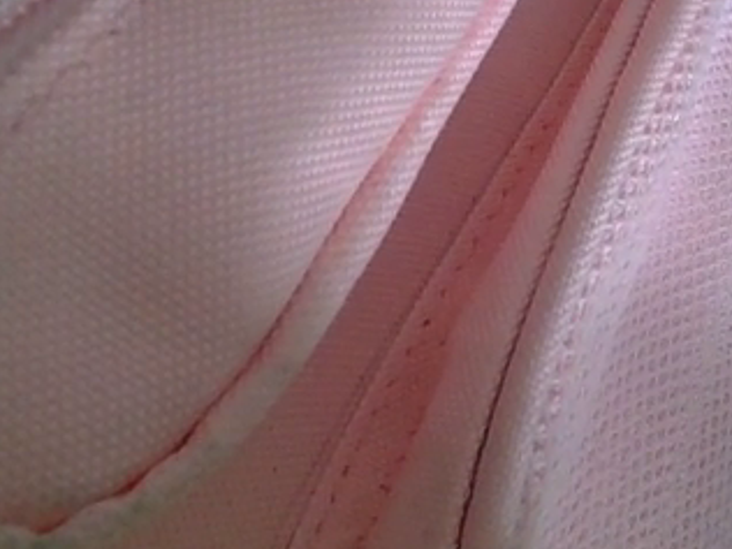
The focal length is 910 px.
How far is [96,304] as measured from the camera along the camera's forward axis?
8.0 centimetres

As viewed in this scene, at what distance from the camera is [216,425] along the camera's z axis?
0.086m

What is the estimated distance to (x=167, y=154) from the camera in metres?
0.082

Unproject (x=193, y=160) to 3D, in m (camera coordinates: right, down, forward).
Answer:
(-0.015, -0.010, 0.083)

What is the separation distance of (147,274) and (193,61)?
1.9 cm

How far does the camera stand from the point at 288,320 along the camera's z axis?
0.090m

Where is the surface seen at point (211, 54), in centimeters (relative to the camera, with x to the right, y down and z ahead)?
(-1.4, -2.0, 8.4)

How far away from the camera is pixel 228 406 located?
87 mm

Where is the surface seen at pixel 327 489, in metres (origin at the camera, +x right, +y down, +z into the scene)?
(-0.004, 0.023, 0.098)

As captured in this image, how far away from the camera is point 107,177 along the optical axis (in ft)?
0.261

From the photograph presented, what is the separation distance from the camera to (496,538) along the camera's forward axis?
80 millimetres

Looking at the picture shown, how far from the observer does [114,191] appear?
8.0 centimetres

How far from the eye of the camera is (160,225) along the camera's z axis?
0.269ft
